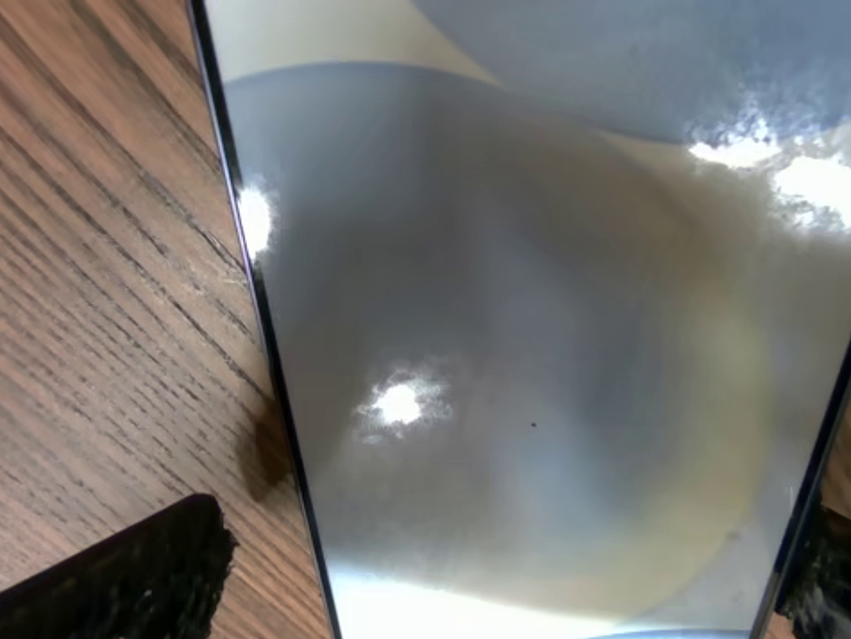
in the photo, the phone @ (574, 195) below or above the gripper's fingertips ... above
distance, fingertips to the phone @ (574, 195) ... 57 mm
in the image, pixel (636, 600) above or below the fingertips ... below
